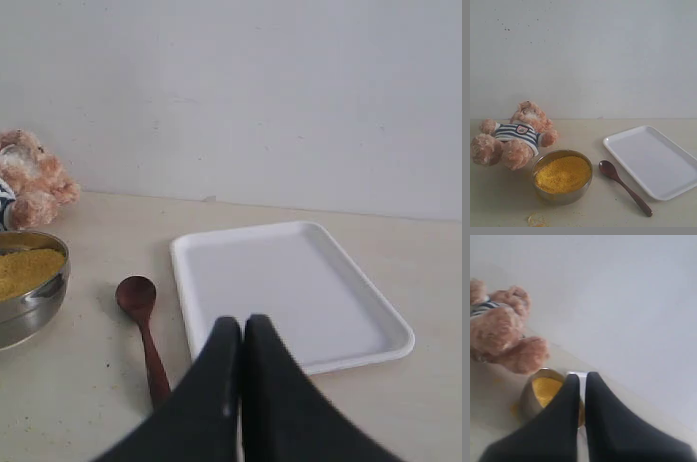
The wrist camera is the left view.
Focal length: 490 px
Is the tray near (277, 291) left or right of the gripper, and by how much (centimetres)? A rough figure will do. Positive means right.
Answer:
4
Along the gripper's pointing direction, how far is the fingertip plane from the tray near (277, 291) (centimetres)? A rough figure will do.
Answer:
36
Estimate how far from the lens the spoon near (143, 329) is. [centimetres] A rough figure will do.
Answer:
46
In which direction and by how much should the end effector translate sideways to align with the spoon near (143, 329) (centimetres)? A rough figure will do. Use signs: + is right.
Answer:
-9
